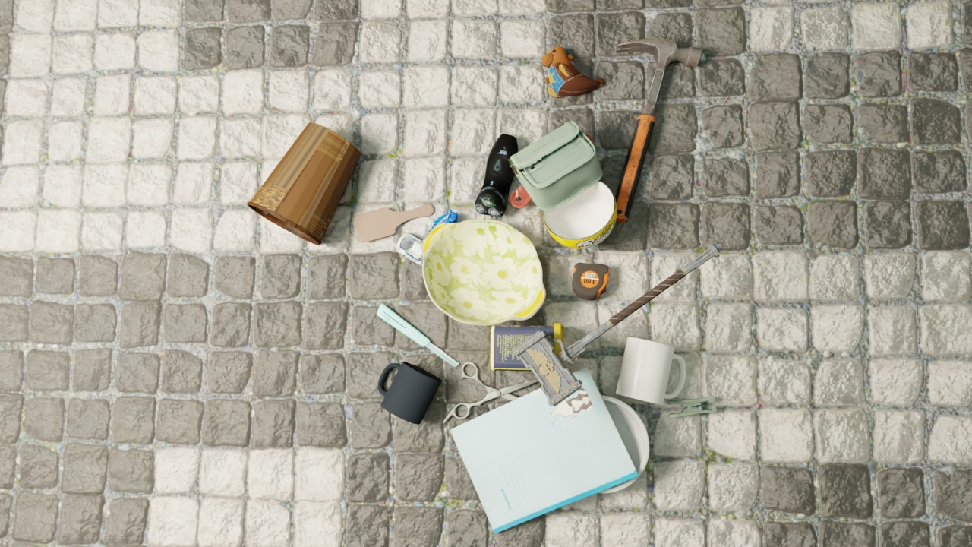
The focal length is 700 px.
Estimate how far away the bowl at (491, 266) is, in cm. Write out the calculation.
Opposite edges: (422, 272), (543, 273)
Physical span parallel to the image plane ≈ 19.5 cm
Span in the image = √((543 - 422)² + (273 - 272)²) = 121 px
Distance = focal length · physical span / span in the image = 700 · 19.5 / 121 = 112.8 cm
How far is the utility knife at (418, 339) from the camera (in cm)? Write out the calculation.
Opposite edges: (378, 307), (456, 367)
Physical span parallel to the image plane ≈ 16.5 cm
Span in the image = √((456 - 378)² + (367 - 307)²) = 98 px
Distance = focal length · physical span / span in the image = 700 · 16.5 / 98 = 117.9 cm
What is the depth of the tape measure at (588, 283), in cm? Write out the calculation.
Opposite edges: (571, 281), (608, 281)
Physical span parallel to the image plane ≈ 5.9 cm
Span in the image = 608 - 571 = 37 px
Distance = focal length · physical span / span in the image = 700 · 5.9 / 37 = 111.6 cm
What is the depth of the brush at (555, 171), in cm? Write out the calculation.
Opposite edges: (523, 188), (594, 145)
Physical span parallel to the image plane ≈ 13.8 cm
Span in the image = √((594 - 523)² + (188 - 145)²) = 83 px
Distance = focal length · physical span / span in the image = 700 · 13.8 / 83 = 116.4 cm
